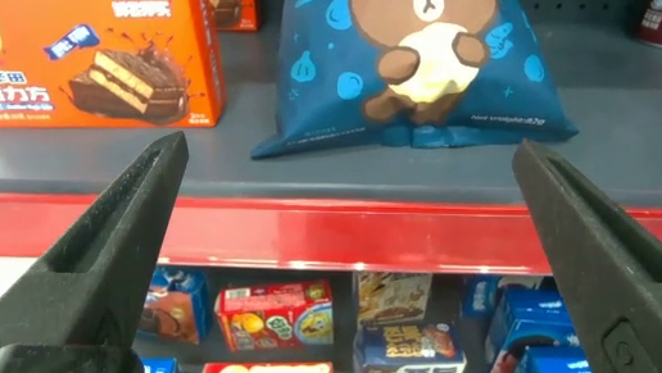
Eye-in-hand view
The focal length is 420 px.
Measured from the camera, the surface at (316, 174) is 26.0 centimeters away.
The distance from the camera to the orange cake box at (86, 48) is 25.4 centimeters.
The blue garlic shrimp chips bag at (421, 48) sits 22.8 centimeters from the camera.
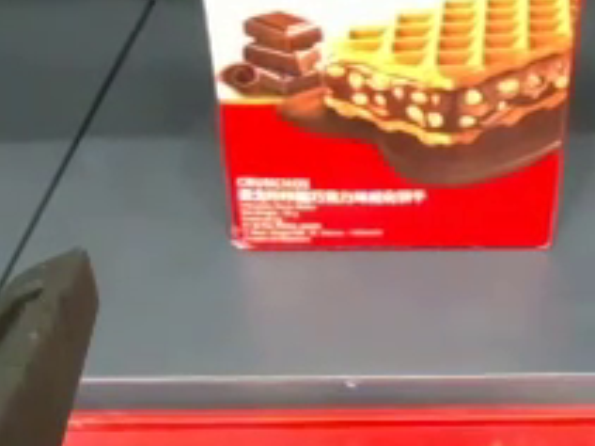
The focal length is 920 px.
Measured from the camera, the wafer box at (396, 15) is 23.9 centimeters away.
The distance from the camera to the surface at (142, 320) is 25.7 centimeters.
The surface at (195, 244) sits 28.7 centimeters from the camera.
